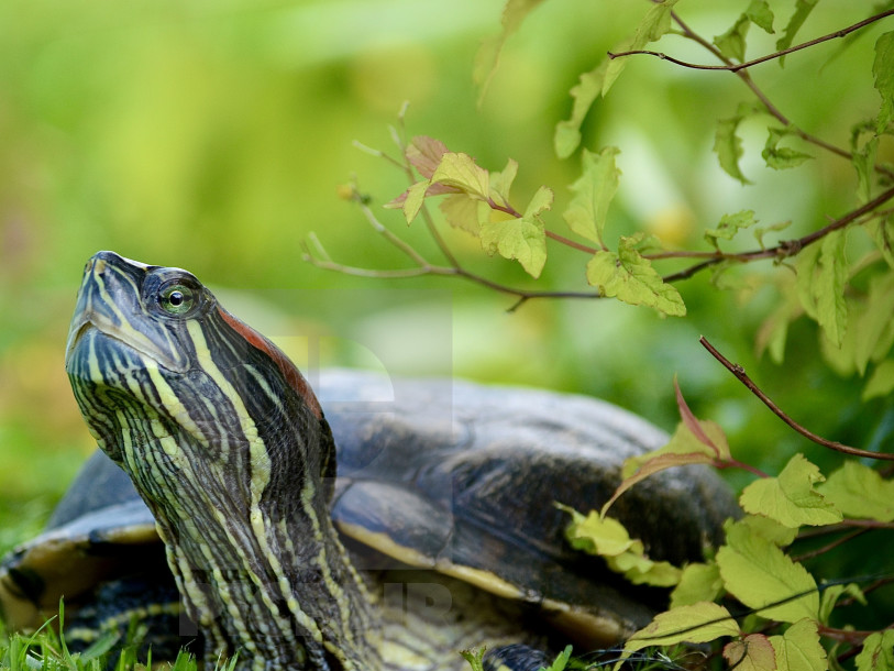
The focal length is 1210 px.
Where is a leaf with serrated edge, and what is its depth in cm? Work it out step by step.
Location: (827, 286)
Opposite edges: (826, 237), (834, 344)
Apparent size = sqrt((834 - 826)^2 + (344 - 237)^2) = 107 px
Actual size: about 2.2 cm
Distance = focal length * actual size / apparent size = 1210 * 2.2 / 107 = 24.9 cm
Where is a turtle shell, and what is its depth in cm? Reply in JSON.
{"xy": [426, 506], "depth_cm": 29.2}
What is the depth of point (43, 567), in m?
0.306
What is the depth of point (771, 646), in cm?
23.4
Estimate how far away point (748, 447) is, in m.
0.395
